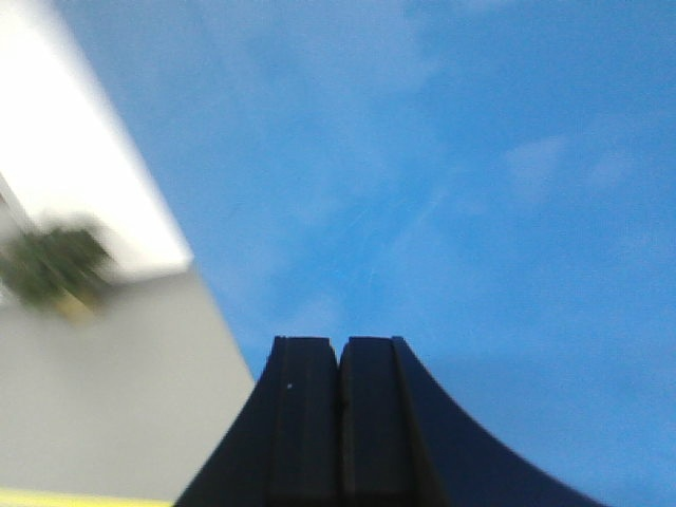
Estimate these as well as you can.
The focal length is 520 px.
Between pixel [318, 452] and pixel [439, 212], the object deeper in the scene is pixel [439, 212].
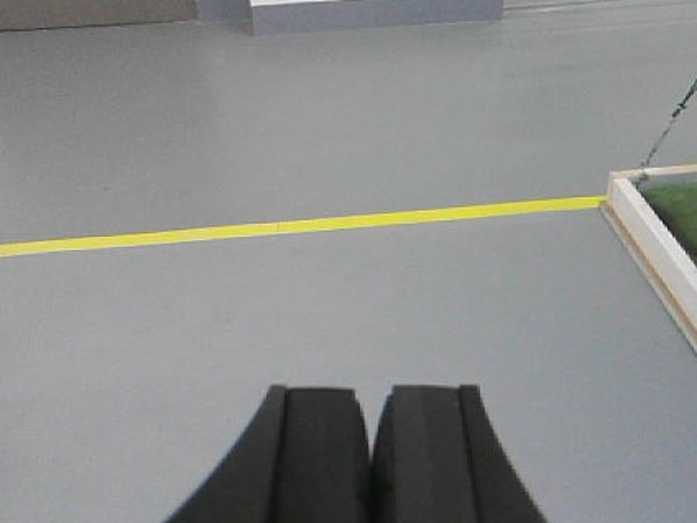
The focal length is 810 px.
Between pixel [645, 342] and pixel [421, 267], the object deeper in the scene is pixel [421, 267].
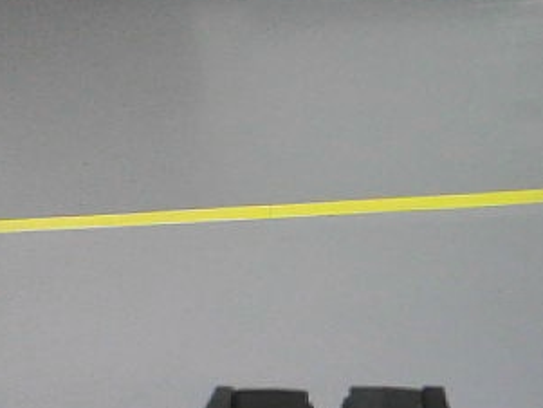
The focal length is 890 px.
Between pixel [439, 40] and pixel [220, 296], the object deeper in the scene is pixel [439, 40].
